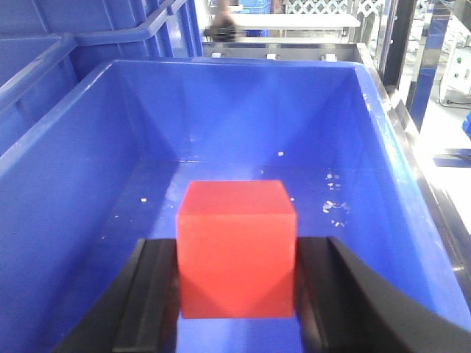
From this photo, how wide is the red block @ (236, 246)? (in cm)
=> About 3.4 centimeters
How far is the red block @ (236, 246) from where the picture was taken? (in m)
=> About 0.105 meters
